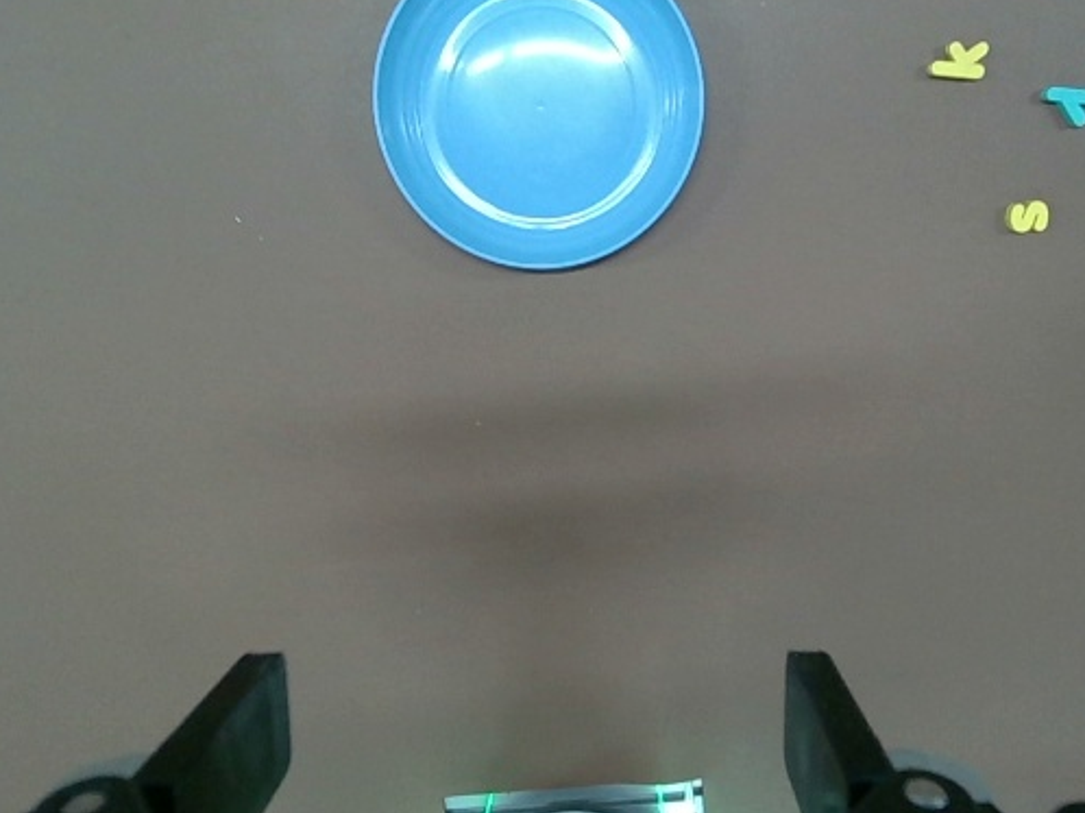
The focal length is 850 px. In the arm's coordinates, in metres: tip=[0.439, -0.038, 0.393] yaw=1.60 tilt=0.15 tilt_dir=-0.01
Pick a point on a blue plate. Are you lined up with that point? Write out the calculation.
Blue plate: pixel (539, 68)
Spot straight below the gripper: (579, 302)
Offset right in the image: about -0.022 m
Offset up in the image: about 0.145 m
Image right, in the arm's axes = (cos(yaw), sin(yaw)) = (cos(1.60), sin(1.60)) = (-0.029, 1.000)
Image up, in the arm's axes = (-sin(yaw), cos(yaw)) = (-1.000, -0.029)
Move = offset right * image right + offset up * image up = -0.022 * (-0.029, 1.000) + 0.145 * (-1.000, -0.029) = (-0.144, -0.026) m
Target = tip + move = (0.439, -0.038) + (-0.144, -0.026) = (0.295, -0.064) m
Length of the move = sqrt((-0.144)^2 + (-0.026)^2) = 0.146 m
Lined up (within 0.02 m)? 0.146 >= 0.02, so no
